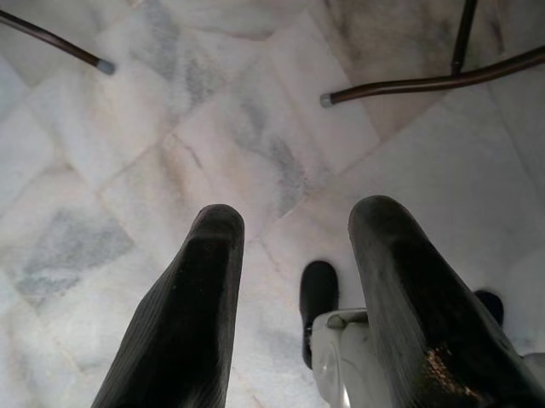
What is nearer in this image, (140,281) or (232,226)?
(232,226)

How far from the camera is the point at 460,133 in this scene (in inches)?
25.50

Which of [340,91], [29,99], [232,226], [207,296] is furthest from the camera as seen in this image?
[29,99]

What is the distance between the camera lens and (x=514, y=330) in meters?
0.625

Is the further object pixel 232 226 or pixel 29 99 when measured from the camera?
pixel 29 99

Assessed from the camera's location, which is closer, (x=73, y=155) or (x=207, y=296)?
(x=207, y=296)

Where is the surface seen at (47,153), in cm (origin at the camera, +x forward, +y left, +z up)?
(70.5, 46.5, 10.1)

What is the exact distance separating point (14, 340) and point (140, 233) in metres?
0.327

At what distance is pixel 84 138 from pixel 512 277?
858 millimetres

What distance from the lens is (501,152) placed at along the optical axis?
64.2cm

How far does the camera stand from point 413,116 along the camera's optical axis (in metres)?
0.655

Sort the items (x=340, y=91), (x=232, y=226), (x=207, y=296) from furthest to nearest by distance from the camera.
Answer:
(x=340, y=91), (x=232, y=226), (x=207, y=296)

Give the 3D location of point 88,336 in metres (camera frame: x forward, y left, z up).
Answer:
(0.674, 0.363, -0.259)

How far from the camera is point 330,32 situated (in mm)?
682

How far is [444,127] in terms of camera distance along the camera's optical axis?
0.650 metres

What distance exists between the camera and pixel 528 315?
2.048 feet

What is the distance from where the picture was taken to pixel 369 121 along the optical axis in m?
0.661

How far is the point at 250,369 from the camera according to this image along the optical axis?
64.4 centimetres

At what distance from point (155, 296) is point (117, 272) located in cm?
68.8

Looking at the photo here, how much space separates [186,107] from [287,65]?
0.702 ft

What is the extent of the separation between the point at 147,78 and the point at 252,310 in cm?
50.3

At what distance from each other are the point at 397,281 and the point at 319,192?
0.592m

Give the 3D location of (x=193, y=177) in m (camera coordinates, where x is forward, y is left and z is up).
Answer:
(0.680, 0.160, 0.051)
